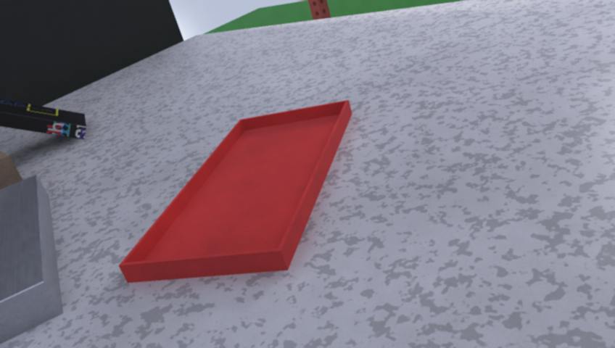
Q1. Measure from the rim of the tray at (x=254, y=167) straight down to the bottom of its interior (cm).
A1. 0.8 centimetres.

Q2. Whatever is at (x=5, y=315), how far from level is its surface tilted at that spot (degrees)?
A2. 90 deg.

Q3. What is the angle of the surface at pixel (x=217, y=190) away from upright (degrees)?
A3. 90 deg.

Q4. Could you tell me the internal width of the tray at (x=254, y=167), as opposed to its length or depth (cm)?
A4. 7.4 centimetres.

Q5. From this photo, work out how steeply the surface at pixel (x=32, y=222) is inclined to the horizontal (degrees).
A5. 0 deg.

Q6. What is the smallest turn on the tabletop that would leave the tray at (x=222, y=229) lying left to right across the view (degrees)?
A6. 76 deg.

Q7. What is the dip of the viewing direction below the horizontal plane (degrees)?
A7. 25 deg.

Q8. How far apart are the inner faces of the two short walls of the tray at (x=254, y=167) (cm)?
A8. 15.7 centimetres.

